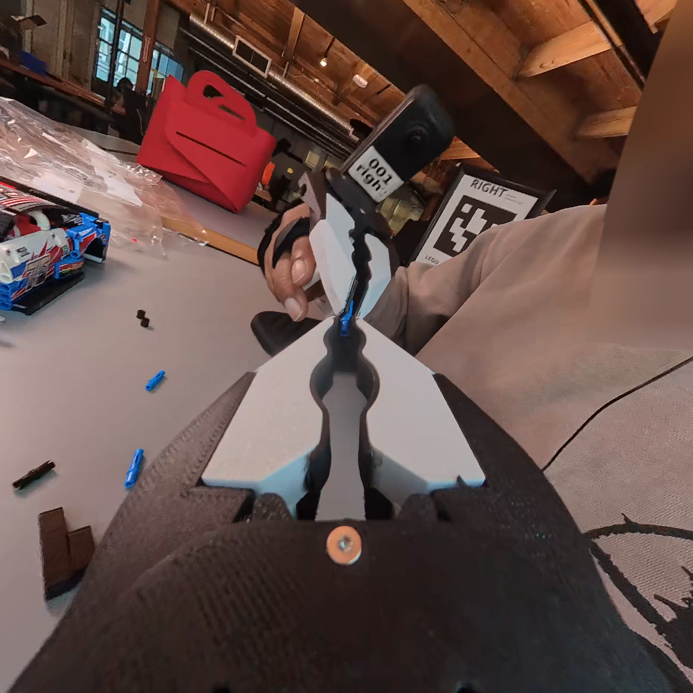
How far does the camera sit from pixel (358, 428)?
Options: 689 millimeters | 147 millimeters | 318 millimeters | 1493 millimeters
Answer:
318 millimeters
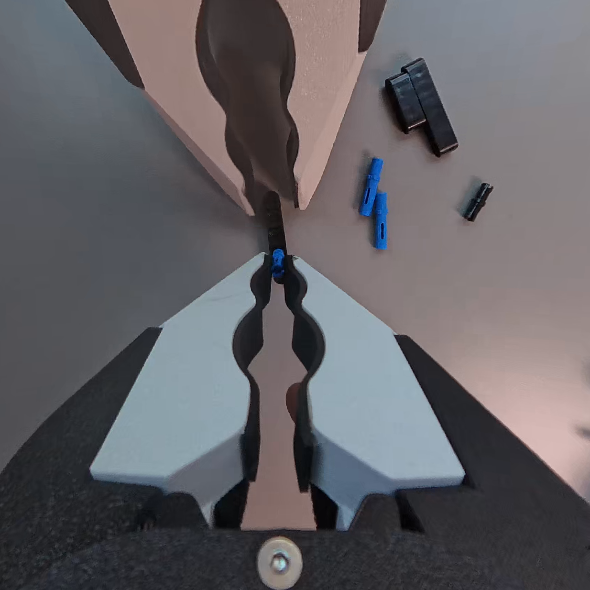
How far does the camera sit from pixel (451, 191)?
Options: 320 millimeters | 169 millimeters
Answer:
169 millimeters
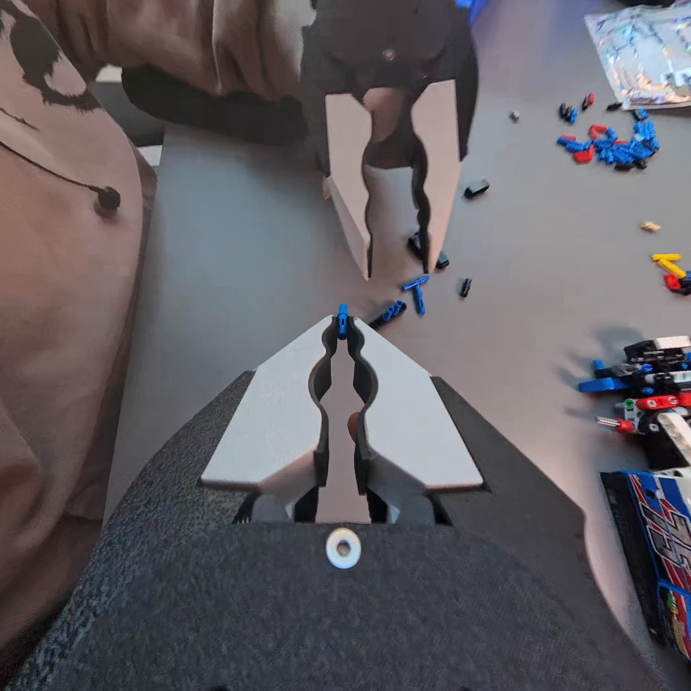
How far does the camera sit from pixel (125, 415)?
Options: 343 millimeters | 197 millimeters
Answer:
197 millimeters
